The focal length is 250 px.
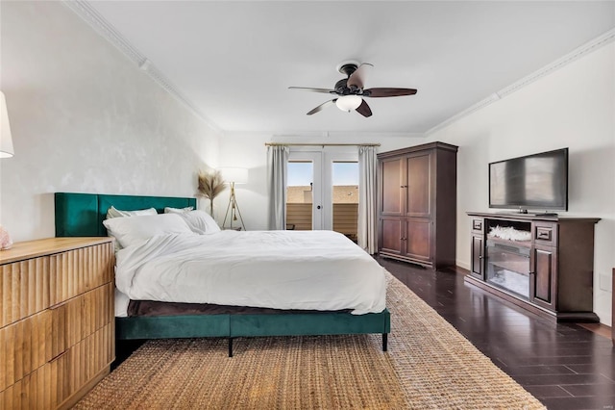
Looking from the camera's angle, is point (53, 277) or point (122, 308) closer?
point (53, 277)

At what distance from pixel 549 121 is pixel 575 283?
1691mm

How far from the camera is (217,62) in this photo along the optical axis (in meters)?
2.62

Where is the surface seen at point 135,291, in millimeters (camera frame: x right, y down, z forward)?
(-1154, 576, 1699)

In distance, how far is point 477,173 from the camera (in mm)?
3867

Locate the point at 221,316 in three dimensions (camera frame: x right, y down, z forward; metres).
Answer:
(-0.60, 0.77, 1.77)

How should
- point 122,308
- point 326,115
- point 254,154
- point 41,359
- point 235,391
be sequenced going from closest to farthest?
point 41,359
point 235,391
point 122,308
point 326,115
point 254,154

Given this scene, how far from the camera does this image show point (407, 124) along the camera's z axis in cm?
476

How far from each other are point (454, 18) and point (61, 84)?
293 centimetres

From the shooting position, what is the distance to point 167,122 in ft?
10.4

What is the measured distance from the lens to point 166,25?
2.08 meters

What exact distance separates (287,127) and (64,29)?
3.43m

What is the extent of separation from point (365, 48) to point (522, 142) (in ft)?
7.60

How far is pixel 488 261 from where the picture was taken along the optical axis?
10.2 ft

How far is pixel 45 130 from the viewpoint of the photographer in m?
1.64

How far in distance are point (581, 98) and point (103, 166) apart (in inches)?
174

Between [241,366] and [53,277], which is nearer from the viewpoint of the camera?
[53,277]

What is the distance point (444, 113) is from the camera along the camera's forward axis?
13.6 ft

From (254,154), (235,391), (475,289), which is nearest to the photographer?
(235,391)

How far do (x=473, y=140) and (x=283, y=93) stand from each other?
299 centimetres

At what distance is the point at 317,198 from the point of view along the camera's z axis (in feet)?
17.7

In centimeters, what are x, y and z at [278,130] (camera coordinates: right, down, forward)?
(-59, -149, 509)
